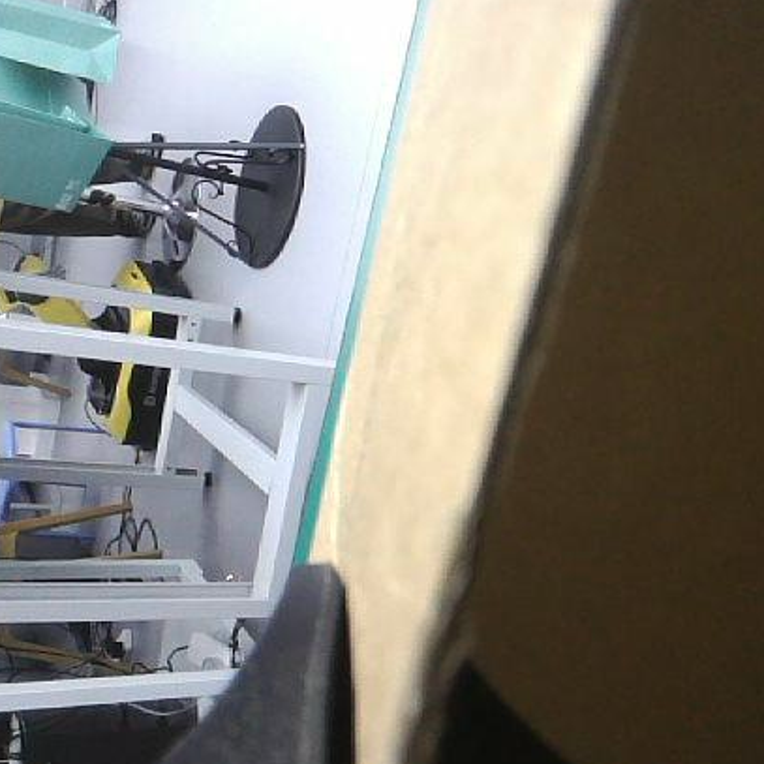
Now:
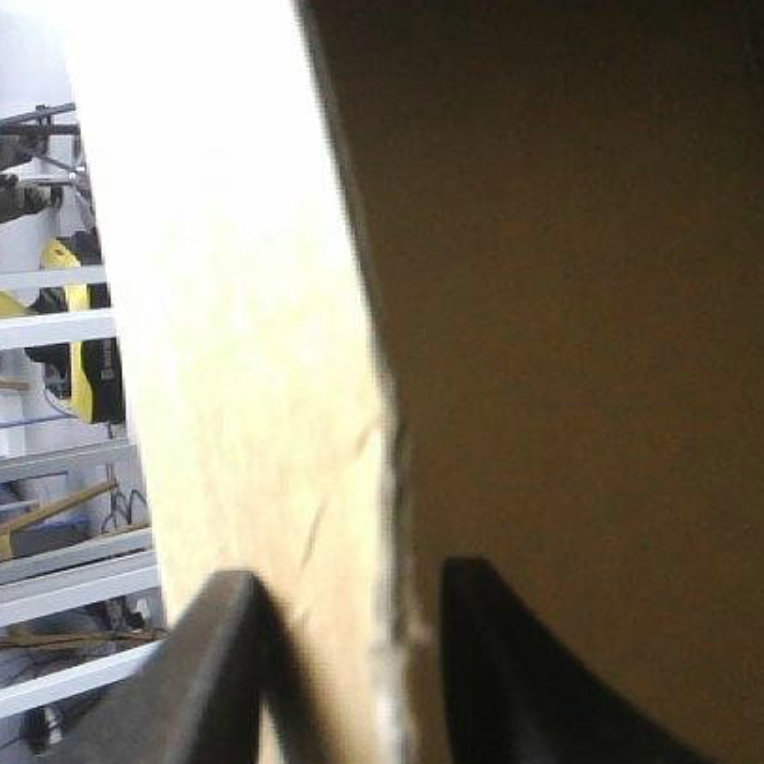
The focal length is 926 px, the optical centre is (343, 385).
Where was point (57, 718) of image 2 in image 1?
[21, 727]
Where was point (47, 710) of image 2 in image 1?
[14, 717]
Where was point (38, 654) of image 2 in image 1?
[15, 659]
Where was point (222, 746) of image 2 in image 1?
on the gripper
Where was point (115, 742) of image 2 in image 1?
on the gripper
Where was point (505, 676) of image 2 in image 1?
on the gripper
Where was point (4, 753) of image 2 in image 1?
out of view
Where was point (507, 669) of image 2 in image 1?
on the gripper
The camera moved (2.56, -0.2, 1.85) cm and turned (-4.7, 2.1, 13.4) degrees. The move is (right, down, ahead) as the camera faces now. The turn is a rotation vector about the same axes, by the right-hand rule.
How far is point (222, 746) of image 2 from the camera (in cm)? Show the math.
Same point in image 1: it moves with the camera, so can't triangulate
Depth ≈ 8.8 cm
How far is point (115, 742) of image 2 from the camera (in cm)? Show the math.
Same point in image 1: it moves with the camera, so can't triangulate
Depth ≈ 7.7 cm
